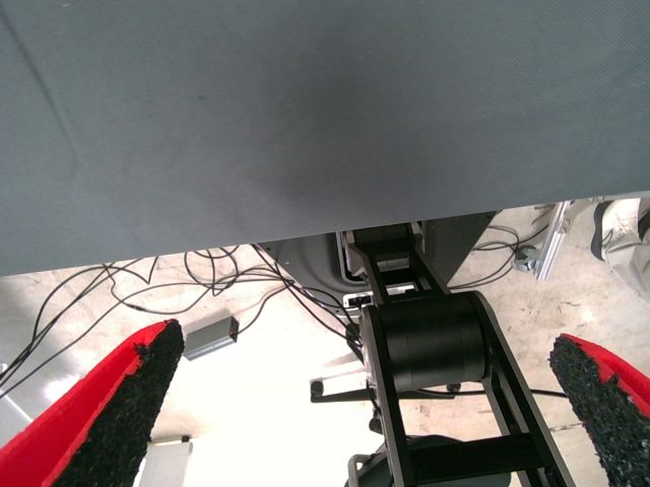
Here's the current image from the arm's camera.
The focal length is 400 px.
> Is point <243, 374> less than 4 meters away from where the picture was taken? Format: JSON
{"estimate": true}
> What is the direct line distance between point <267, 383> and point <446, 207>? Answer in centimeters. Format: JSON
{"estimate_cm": 152.2}
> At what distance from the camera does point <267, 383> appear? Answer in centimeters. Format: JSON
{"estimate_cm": 160.3}
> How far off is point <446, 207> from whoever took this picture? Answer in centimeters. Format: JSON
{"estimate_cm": 23.4}
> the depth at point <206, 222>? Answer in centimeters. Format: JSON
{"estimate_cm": 22.6}
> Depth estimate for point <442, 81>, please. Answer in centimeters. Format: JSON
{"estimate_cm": 19.2}
